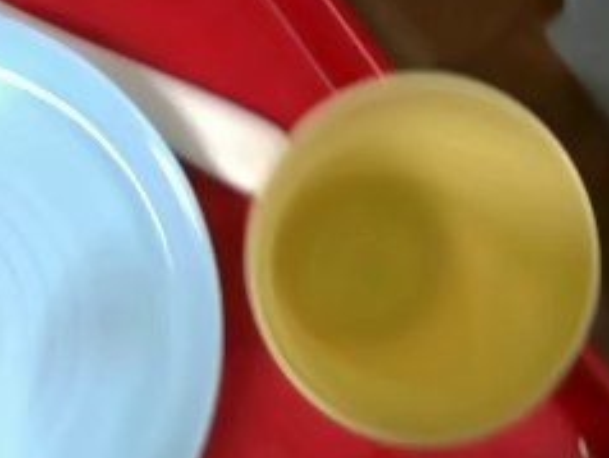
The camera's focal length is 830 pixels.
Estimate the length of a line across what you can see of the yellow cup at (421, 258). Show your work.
True size ≈ 7.4 cm
Opposite edges: (269, 182), (582, 339)
Size in the image = √((582 - 269)² + (339 - 182)²) = 350 px
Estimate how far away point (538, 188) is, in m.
0.188
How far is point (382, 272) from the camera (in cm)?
24.9
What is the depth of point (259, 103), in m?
0.254
